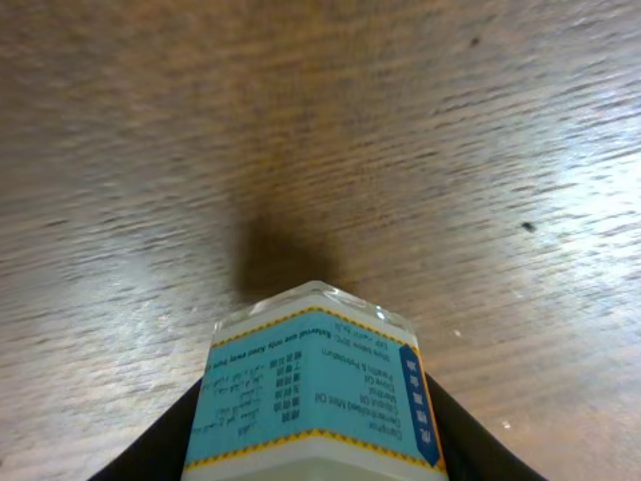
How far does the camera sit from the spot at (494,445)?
6.4 centimetres.
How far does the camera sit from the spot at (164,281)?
9.6 centimetres.
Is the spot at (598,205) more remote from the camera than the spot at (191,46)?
Yes.
